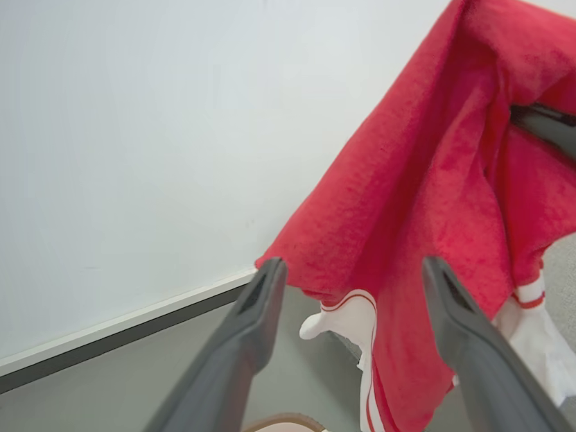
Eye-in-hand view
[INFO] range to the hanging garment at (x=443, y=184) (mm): 140
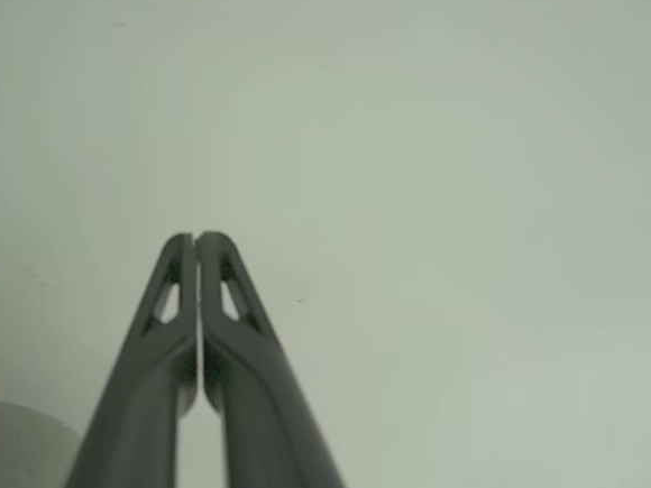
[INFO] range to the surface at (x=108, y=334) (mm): 829
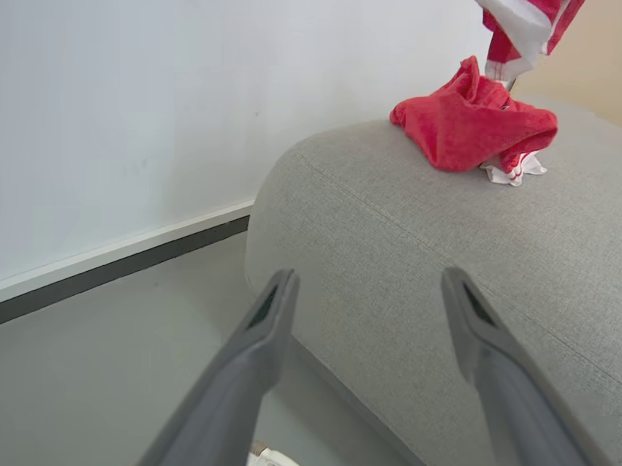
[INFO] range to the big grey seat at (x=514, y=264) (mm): 311
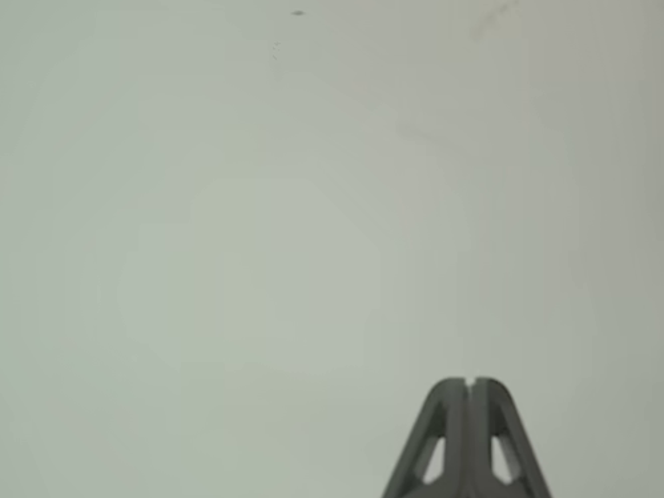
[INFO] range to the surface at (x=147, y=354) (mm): 729
